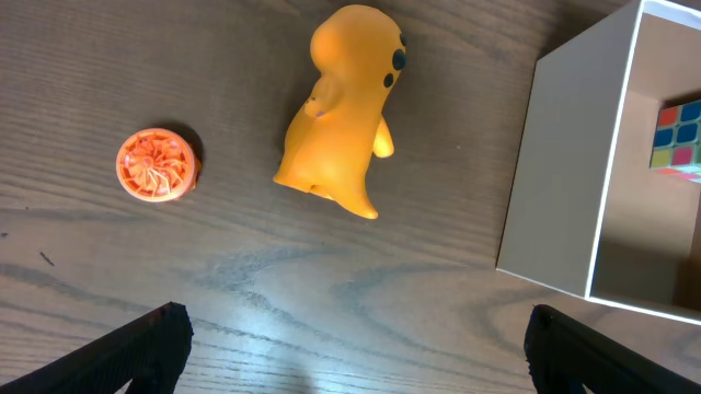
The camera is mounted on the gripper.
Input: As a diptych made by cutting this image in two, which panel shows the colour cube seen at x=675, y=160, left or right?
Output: right
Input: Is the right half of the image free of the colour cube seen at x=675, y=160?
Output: no
